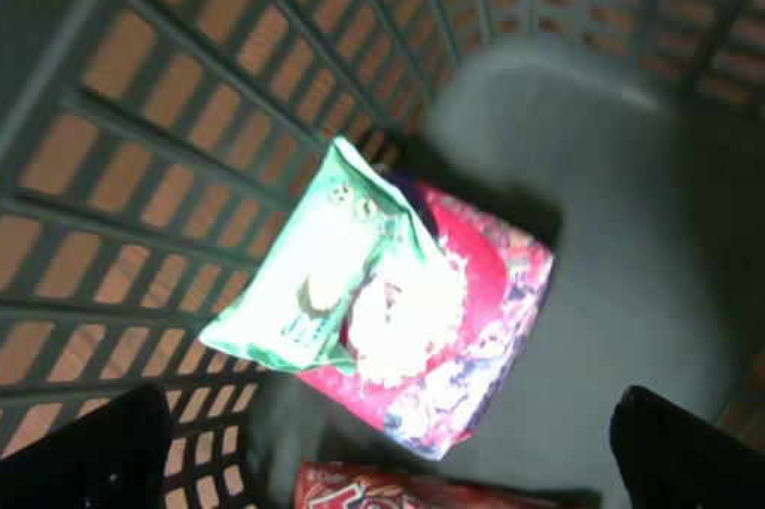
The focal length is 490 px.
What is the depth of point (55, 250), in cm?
16.6
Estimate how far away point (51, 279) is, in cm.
16.9
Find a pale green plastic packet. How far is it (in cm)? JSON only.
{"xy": [351, 225], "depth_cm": 23.9}
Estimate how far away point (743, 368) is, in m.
0.25
